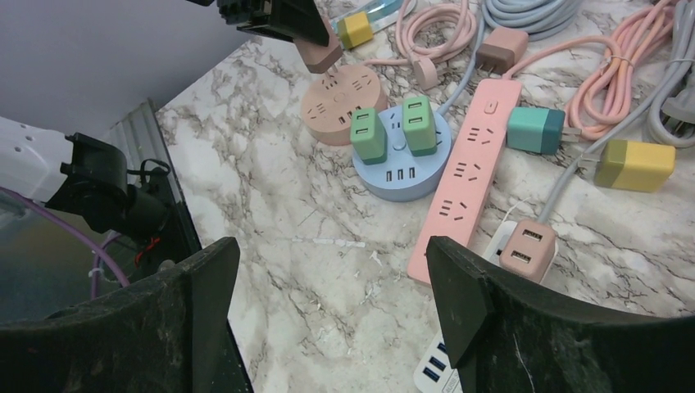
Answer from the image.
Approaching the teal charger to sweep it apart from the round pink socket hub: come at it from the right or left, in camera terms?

left

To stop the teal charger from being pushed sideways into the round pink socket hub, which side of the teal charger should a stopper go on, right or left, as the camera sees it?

left

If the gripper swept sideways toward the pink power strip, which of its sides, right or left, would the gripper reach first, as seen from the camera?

left

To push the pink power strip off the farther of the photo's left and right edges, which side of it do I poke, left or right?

right

